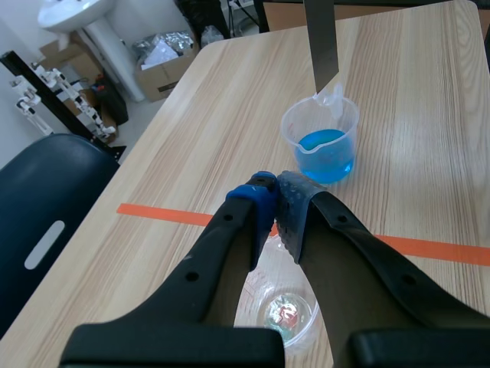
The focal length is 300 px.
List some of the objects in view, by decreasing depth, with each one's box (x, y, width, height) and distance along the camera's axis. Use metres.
1. cardboard box: [136, 44, 62, 57], 2.203 m
2. clear plastic bag: [201, 25, 23, 23], 2.158 m
3. clear plastic bag: [132, 31, 62, 29], 2.143 m
4. cardboard box: [40, 34, 63, 50], 2.105 m
5. white pedestal sink: [38, 0, 107, 102], 1.821 m
6. dark blue chair: [0, 134, 119, 204], 0.614 m
7. clear plastic cup: [281, 84, 78, 99], 0.425 m
8. clear plastic cup: [235, 235, 87, 121], 0.332 m
9. orange tape strip: [117, 203, 373, 63], 0.294 m

